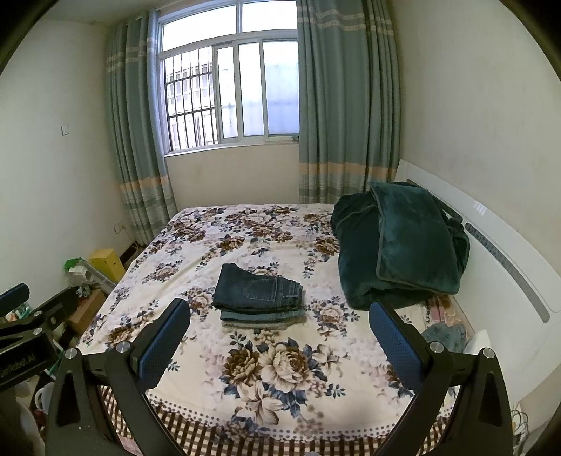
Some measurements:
**What's the camera's distance to pixel (322, 122)?**
1.51 m

**Quick one: how much further out is pixel (200, 83) than pixel (415, 122)?**
0.38 m

**Pixel (204, 183) or pixel (251, 240), which one's closer?**
pixel (251, 240)

**How far away does pixel (342, 390) sit from the point where this was shot?**
0.55 m

**Depth estimate for pixel (104, 165), please.**
1.54 m

**Give me the direct distance from pixel (322, 122) to pixel (200, 83).**
1.29 m

**Give an estimate of the distance between pixel (251, 240) and pixel (342, 390).**
0.99 m

